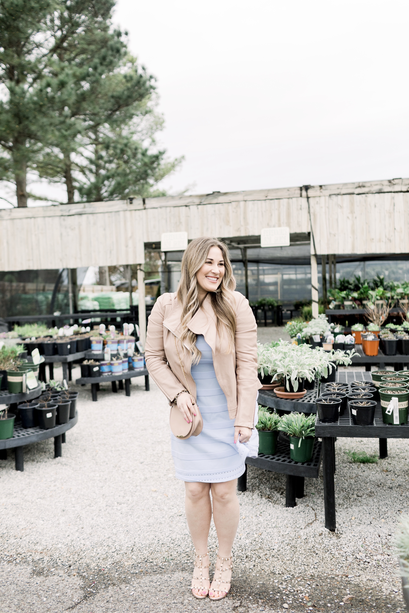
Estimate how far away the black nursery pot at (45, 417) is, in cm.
397.9
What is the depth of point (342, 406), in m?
3.04
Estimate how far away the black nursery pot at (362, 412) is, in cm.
266.6
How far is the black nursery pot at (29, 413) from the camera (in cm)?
403.9
